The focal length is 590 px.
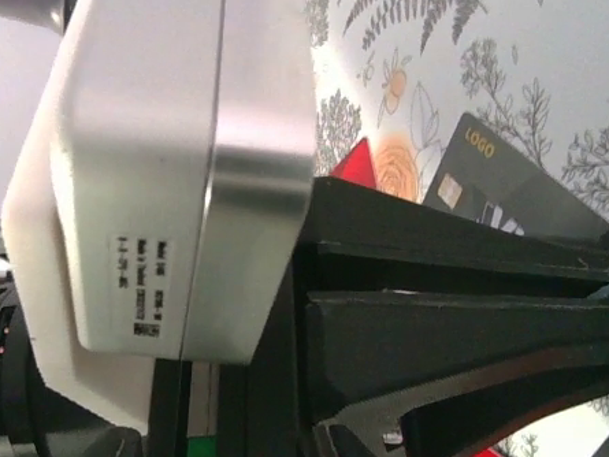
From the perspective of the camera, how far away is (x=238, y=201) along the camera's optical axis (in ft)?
0.175

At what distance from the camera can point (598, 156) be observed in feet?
0.532

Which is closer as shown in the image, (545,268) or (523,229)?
(545,268)

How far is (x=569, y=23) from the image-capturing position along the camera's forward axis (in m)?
0.172

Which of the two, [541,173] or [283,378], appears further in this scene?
[541,173]

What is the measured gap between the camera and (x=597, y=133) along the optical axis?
0.163 m

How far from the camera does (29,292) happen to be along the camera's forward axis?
63mm

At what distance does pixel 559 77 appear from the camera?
0.174 meters

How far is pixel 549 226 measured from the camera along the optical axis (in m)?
0.175

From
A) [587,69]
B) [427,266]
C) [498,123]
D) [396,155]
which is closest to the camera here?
[427,266]

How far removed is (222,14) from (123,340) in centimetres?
4.0

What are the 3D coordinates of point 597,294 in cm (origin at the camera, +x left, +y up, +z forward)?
(-5.7, -1.3, 12.3)

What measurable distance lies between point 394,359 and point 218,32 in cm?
6.6

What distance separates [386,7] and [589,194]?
0.129m

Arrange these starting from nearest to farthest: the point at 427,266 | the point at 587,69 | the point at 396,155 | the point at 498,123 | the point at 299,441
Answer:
the point at 299,441 → the point at 427,266 → the point at 587,69 → the point at 498,123 → the point at 396,155

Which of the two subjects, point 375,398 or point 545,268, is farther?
point 545,268

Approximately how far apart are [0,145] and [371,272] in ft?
2.015

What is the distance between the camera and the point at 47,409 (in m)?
0.119

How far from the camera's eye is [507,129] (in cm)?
19.1

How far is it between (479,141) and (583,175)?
0.042 metres

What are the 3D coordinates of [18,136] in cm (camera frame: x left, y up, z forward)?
(31.5, 10.2, 61.4)

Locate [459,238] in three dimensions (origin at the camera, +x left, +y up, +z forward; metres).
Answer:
(-0.030, -0.002, 0.123)
